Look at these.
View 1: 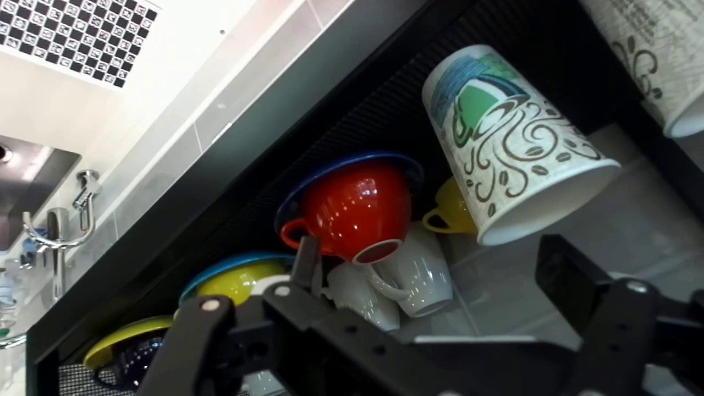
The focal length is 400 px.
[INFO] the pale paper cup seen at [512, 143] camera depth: 21.8 cm.
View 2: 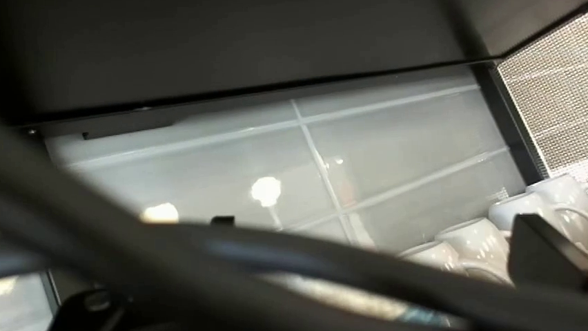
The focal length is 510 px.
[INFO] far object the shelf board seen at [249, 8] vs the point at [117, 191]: The point at [117, 191].
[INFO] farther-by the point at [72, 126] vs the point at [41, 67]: 7.6 cm.
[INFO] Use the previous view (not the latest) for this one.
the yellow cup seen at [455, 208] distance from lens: 44.5 cm.
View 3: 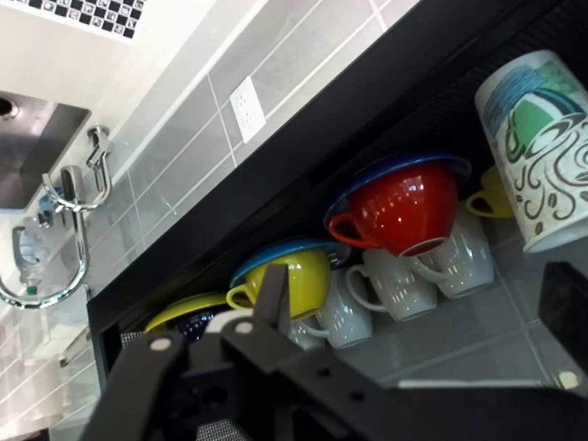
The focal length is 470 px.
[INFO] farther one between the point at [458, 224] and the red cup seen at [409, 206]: The point at [458, 224].
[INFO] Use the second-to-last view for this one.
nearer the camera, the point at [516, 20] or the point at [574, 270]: The point at [574, 270].
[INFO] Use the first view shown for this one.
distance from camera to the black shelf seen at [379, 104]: 27.9 cm.
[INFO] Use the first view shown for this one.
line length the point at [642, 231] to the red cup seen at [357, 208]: 33.1 cm.
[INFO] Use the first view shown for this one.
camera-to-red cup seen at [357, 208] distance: 31.0 cm.
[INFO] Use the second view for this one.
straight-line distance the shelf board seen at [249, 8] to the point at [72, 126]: 15.1 cm.
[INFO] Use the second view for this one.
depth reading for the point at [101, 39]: 27.2 cm.
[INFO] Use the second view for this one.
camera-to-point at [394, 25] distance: 44.1 cm.
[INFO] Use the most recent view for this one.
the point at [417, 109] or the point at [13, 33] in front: The point at [417, 109].
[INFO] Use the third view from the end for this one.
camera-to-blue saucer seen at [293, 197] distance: 30.8 cm.
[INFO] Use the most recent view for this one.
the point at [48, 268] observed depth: 144.4 cm.
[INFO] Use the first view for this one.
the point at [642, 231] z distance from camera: 43.4 cm.
